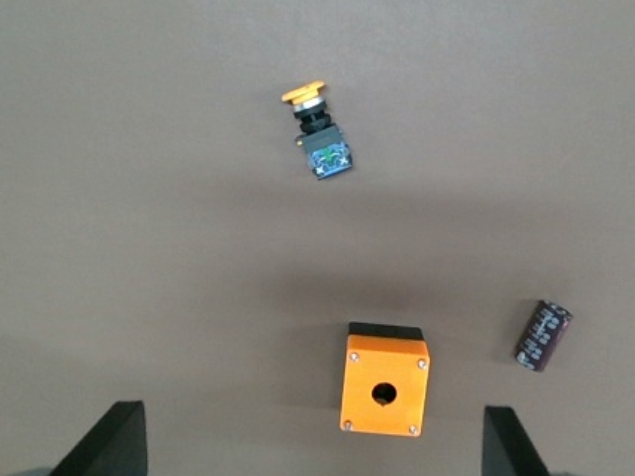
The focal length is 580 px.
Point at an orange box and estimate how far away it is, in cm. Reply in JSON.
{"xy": [388, 357], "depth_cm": 49.4}
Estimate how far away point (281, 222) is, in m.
0.53
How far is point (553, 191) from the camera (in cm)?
52.6
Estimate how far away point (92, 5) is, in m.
0.50
